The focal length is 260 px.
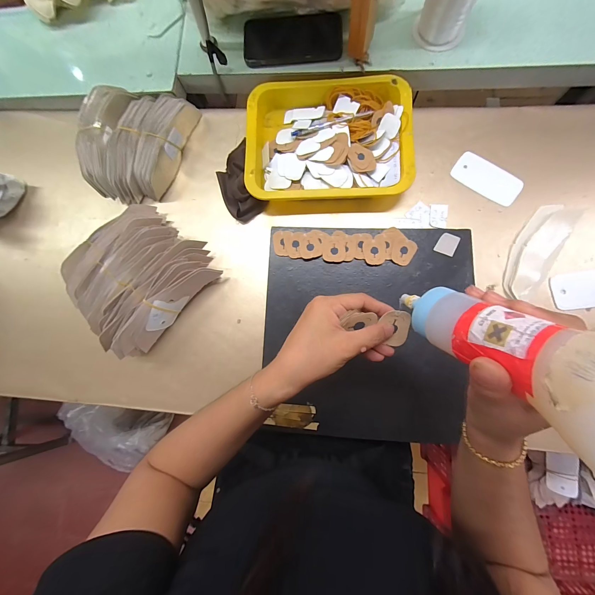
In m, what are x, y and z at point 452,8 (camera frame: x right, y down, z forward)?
(0.222, -0.416, 0.379)

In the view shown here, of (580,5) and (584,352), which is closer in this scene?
(584,352)

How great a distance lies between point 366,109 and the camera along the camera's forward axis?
0.430 metres

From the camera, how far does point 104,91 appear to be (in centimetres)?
43.7

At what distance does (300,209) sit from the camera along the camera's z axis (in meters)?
0.440

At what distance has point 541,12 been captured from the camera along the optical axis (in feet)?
1.358

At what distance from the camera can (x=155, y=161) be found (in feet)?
1.376

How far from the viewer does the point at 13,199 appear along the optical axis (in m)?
0.470

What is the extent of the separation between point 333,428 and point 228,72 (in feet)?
1.949

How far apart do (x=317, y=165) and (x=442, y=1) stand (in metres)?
0.280

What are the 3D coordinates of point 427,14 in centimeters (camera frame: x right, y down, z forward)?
(19.7, -42.7, 39.8)

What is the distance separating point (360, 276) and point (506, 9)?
0.479 metres

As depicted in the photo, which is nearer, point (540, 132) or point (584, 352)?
point (584, 352)

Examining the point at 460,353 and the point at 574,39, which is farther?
the point at 574,39

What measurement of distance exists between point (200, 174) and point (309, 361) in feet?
1.290

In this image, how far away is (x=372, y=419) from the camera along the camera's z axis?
1.239 ft

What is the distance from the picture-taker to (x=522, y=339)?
14.1 cm

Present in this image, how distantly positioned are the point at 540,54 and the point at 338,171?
36.1 centimetres

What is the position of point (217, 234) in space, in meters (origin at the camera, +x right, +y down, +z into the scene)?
(-0.136, -0.108, 0.449)

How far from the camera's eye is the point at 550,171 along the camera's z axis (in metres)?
0.406

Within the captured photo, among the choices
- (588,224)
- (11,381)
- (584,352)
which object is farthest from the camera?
(11,381)

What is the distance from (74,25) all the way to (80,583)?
811 millimetres

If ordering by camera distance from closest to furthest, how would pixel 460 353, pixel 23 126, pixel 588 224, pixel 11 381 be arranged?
pixel 460 353 < pixel 588 224 < pixel 11 381 < pixel 23 126
